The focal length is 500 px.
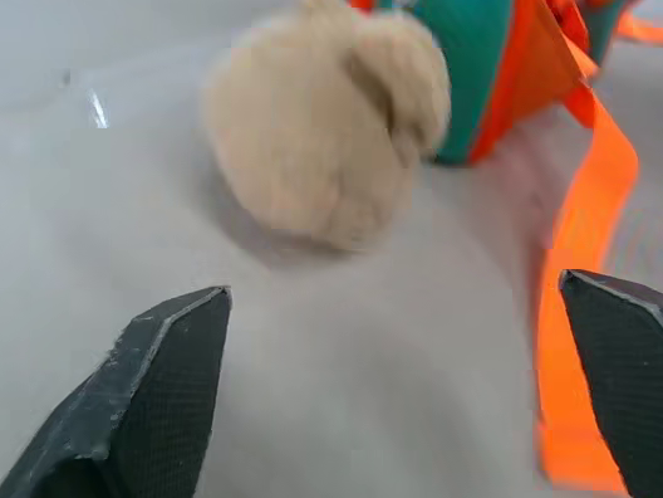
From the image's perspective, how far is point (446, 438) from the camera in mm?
139

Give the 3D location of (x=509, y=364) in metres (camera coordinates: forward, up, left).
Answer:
(0.159, -0.038, -0.058)

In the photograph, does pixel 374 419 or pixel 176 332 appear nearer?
pixel 176 332

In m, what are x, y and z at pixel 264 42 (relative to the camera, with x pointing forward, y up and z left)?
(0.162, 0.066, 0.021)

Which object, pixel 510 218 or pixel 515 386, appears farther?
pixel 510 218

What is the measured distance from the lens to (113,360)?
69 mm

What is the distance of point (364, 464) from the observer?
0.130m

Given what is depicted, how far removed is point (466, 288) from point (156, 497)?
5.55 inches

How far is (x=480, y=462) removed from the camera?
13.4cm

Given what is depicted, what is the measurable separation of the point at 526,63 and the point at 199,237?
14.8cm

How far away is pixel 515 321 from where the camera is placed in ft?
0.569

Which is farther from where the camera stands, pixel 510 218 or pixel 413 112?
pixel 510 218

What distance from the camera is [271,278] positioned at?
18.2 cm

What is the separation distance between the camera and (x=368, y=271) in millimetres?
187

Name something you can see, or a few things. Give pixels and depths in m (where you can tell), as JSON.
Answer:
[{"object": "plush", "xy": [325, 130], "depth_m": 0.159}, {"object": "strap", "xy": [564, 254]}]

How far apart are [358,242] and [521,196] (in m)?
0.091

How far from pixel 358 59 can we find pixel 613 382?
116mm

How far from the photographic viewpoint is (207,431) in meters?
0.086
